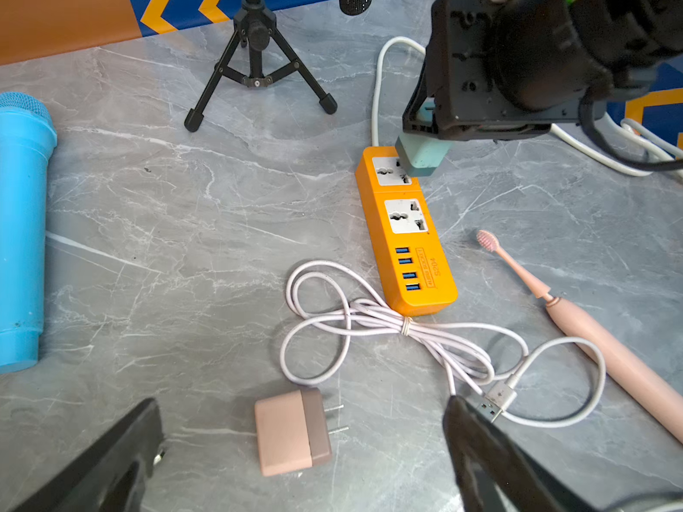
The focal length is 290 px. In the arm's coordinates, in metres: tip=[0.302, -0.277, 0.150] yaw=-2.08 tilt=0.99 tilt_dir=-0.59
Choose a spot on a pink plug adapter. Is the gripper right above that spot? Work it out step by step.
Pink plug adapter: at (288, 437)
Where the gripper would land: (284, 418)
Error right in the image ≈ 0.003 m
Error up in the image ≈ -0.010 m
Image right, in the arm's axes = (cos(yaw), sin(yaw)) = (cos(-2.08), sin(-2.08)) = (-0.487, -0.873)
Image up, in the arm's axes = (-sin(yaw), cos(yaw)) = (0.873, -0.487)
Move = error right × image right + error up × image up = 0.003 × (-0.487, -0.873) + (-0.010) × (0.873, -0.487) = (-0.010, 0.002) m
Goal = tip + move = (0.302, -0.277) + (-0.010, 0.002) = (0.292, -0.275) m
Distance to move = √((-0.010)² + 0.002²) = 0.010 m
Lined up (within 0.02 m)? 0.010 < 0.02, so yes
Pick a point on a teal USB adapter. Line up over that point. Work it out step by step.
Teal USB adapter: at (422, 152)
Where the gripper would land: (284, 418)
Error right in the image ≈ 0.105 m
Error up in the image ≈ 0.180 m
Image right, in the arm's axes = (cos(yaw), sin(yaw)) = (cos(-2.08), sin(-2.08)) = (-0.487, -0.873)
Image up, in the arm's axes = (-sin(yaw), cos(yaw)) = (0.873, -0.487)
Move = error right × image right + error up × image up = 0.105 × (-0.487, -0.873) + 0.180 × (0.873, -0.487) = (0.106, -0.179) m
Goal = tip + move = (0.302, -0.277) + (0.106, -0.179) = (0.408, -0.456) m
Distance to move = √(0.106² + (-0.179)²) = 0.208 m
Lined up to begin with (within 0.02 m)? 0.208 ≥ 0.02, so no
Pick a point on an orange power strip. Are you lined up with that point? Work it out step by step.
Orange power strip: at (405, 262)
Where the gripper would land: (284, 418)
Error right in the image ≈ 0.099 m
Error up in the image ≈ 0.108 m
Image right, in the arm's axes = (cos(yaw), sin(yaw)) = (cos(-2.08), sin(-2.08)) = (-0.487, -0.873)
Image up, in the arm's axes = (-sin(yaw), cos(yaw)) = (0.873, -0.487)
Move = error right × image right + error up × image up = 0.099 × (-0.487, -0.873) + 0.108 × (0.873, -0.487) = (0.046, -0.139) m
Goal = tip + move = (0.302, -0.277) + (0.046, -0.139) = (0.348, -0.416) m
Distance to move = √(0.046² + (-0.139)²) = 0.146 m
Lined up (within 0.02 m)? 0.146 ≥ 0.02, so no
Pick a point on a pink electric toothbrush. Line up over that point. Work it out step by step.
Pink electric toothbrush: at (617, 361)
Where the gripper would land: (284, 418)
Error right in the image ≈ 0.272 m
Error up in the image ≈ 0.038 m
Image right, in the arm's axes = (cos(yaw), sin(yaw)) = (cos(-2.08), sin(-2.08)) = (-0.487, -0.873)
Image up, in the arm's axes = (-sin(yaw), cos(yaw)) = (0.873, -0.487)
Move = error right × image right + error up × image up = 0.272 × (-0.487, -0.873) + 0.038 × (0.873, -0.487) = (-0.099, -0.256) m
Goal = tip + move = (0.302, -0.277) + (-0.099, -0.256) = (0.203, -0.533) m
Distance to move = √((-0.099)² + (-0.256)²) = 0.274 m
Lined up to begin with (within 0.02 m)? 0.274 ≥ 0.02, so no
